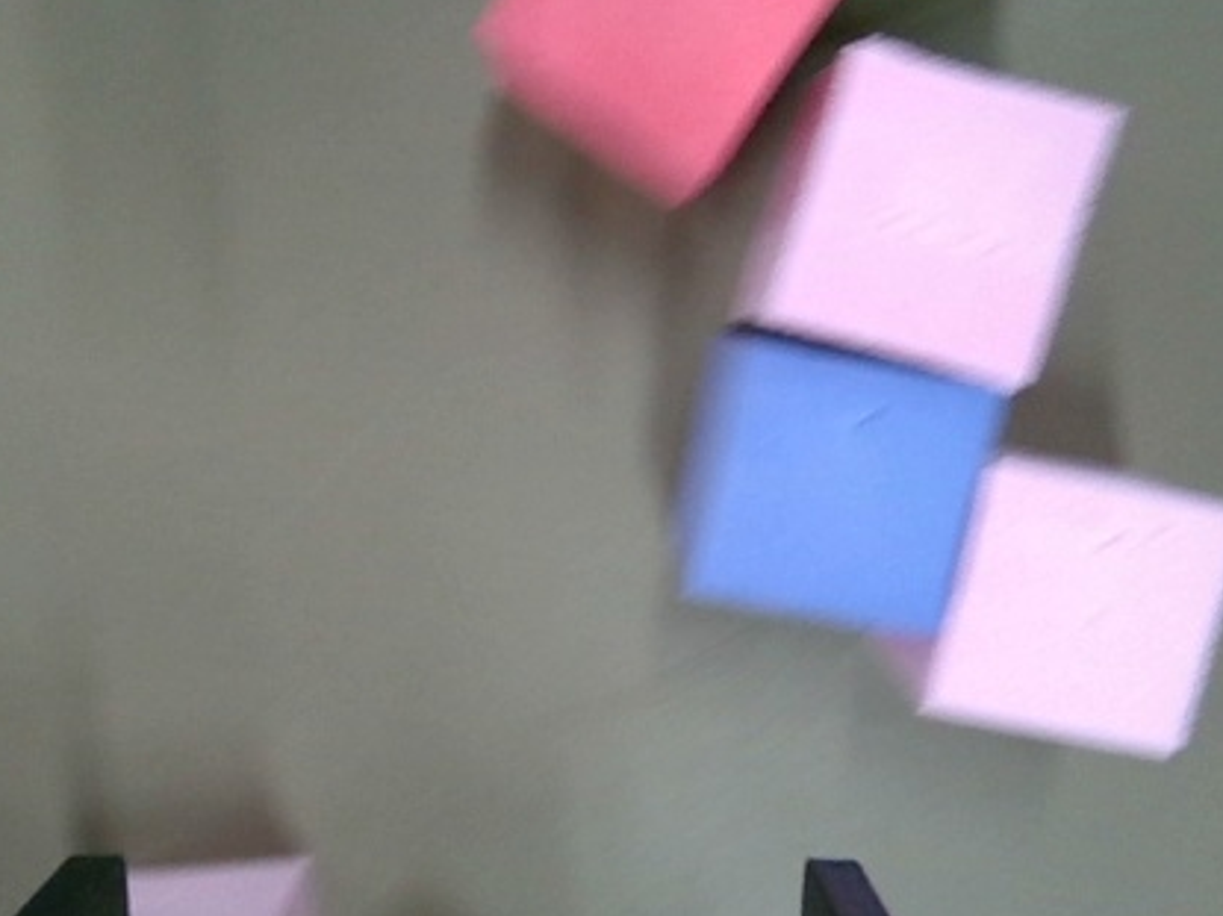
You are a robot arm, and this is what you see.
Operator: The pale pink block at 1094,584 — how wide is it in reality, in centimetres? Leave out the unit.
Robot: 6.2
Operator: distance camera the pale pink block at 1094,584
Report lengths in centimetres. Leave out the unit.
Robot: 25.9
